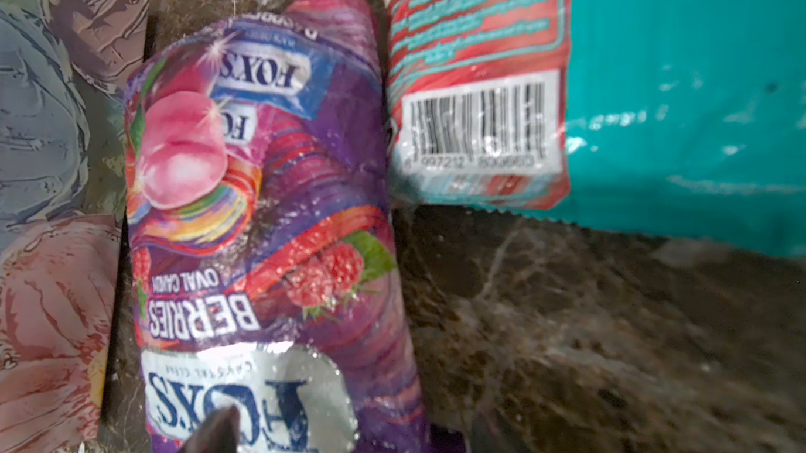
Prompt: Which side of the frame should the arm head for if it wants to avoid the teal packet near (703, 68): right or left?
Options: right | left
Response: left

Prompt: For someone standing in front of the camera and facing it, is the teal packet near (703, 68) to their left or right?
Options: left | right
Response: left

